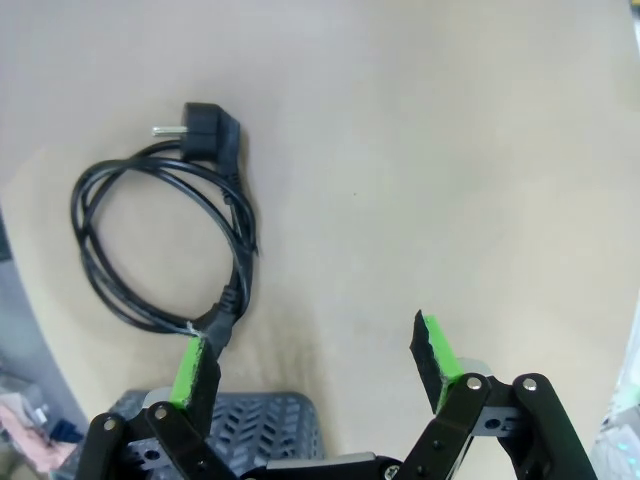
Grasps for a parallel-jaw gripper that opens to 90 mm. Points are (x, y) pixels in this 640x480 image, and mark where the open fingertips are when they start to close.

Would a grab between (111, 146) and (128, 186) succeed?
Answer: Yes

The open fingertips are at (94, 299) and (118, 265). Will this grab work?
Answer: Yes

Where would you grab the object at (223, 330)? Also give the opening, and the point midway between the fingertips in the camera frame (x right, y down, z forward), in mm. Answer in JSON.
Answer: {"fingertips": [[108, 145], [129, 189]], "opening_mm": 38, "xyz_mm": [-149, -58, 233]}

